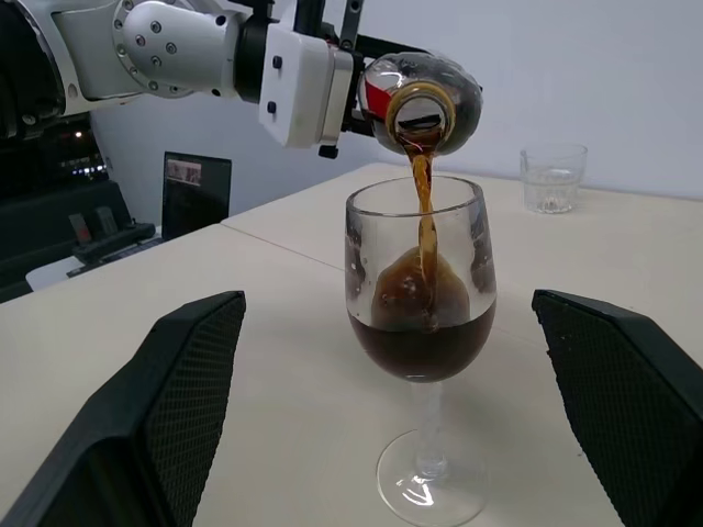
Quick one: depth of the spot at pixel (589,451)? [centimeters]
8.2 centimeters
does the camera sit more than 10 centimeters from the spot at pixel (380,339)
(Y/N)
Y
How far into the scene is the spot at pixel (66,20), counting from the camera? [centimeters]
22.5 centimeters
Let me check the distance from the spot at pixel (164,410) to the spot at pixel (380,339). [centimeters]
14.1 centimeters
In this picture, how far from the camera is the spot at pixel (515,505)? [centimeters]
24.1 centimeters
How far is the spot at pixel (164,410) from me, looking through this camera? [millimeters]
62 millimeters
